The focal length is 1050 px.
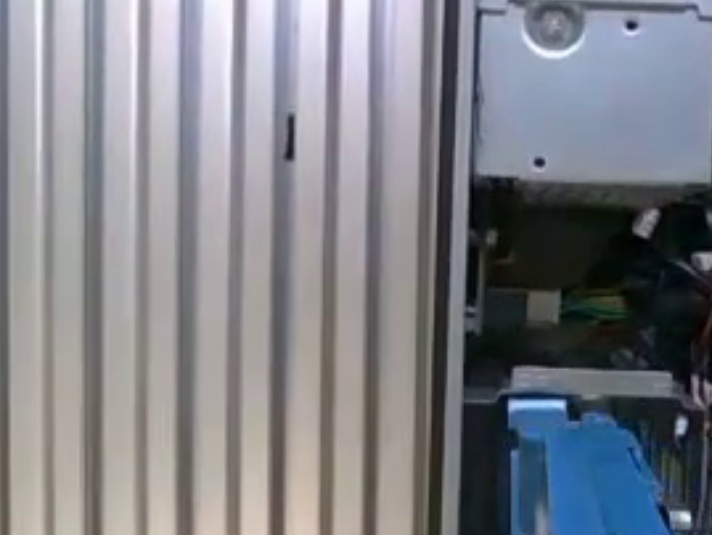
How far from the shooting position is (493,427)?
285 mm

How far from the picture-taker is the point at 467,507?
0.942 feet

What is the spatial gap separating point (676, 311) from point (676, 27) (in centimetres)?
12.4

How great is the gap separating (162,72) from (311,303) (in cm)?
11.7

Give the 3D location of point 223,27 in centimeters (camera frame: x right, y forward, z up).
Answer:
(-5.5, 47.2, 10.2)

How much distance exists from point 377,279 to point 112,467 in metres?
0.142

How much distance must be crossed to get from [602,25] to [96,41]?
0.274 metres

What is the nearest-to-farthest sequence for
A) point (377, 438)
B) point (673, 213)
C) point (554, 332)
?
1. point (554, 332)
2. point (673, 213)
3. point (377, 438)

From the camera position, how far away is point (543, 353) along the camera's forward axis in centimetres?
30.6

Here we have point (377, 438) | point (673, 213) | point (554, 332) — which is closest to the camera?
point (554, 332)

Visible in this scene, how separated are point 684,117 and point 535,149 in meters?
0.040

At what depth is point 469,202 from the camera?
0.924 ft

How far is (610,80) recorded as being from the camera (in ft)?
0.901

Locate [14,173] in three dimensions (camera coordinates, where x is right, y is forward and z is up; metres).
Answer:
(-0.145, 0.484, 0.040)

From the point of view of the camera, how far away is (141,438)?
0.476 m

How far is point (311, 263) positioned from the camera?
1.533 feet

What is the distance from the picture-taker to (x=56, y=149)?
48.1cm

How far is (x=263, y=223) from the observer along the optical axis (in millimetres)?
469

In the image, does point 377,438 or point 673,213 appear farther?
point 377,438

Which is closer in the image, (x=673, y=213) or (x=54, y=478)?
(x=673, y=213)

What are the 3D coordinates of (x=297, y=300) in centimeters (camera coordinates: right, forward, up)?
(-2.4, 46.9, -1.5)

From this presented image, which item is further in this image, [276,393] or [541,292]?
[276,393]

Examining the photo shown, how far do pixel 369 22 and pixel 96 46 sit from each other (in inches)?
4.69
